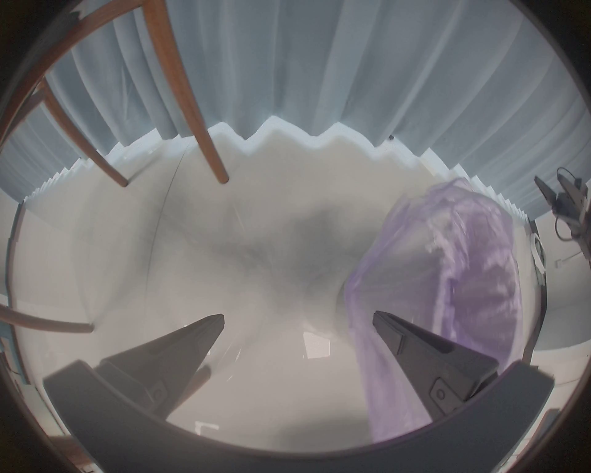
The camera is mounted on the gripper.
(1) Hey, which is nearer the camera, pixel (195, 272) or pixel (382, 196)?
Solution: Of pixel (195, 272) and pixel (382, 196), nearest the camera position is pixel (195, 272).
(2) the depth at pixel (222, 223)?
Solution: Pixel (222, 223) is at a depth of 31.9 cm.
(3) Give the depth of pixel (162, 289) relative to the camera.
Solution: The range from the camera to pixel (162, 289) is 25.9 cm.
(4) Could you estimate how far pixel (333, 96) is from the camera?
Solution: The camera sees pixel (333, 96) at a depth of 30.1 cm.
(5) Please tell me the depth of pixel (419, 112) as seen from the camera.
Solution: Pixel (419, 112) sits 32.3 cm from the camera.
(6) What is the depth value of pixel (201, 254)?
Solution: Along the camera's viewing axis, pixel (201, 254) is 29.3 cm out.
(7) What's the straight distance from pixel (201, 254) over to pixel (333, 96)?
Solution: Going straight from pixel (201, 254) to pixel (333, 96) covers 46.8 cm.
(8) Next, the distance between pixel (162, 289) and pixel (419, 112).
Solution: Pixel (162, 289) and pixel (419, 112) are 80.4 cm apart.
